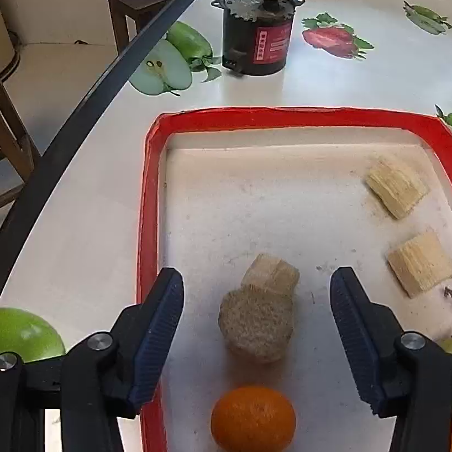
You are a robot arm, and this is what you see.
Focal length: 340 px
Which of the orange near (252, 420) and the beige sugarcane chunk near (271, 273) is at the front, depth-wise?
orange

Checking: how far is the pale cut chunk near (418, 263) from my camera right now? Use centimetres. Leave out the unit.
16.1

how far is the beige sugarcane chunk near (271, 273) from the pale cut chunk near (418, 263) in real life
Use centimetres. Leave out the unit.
7.9

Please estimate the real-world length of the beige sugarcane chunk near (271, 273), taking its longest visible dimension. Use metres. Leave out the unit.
0.024

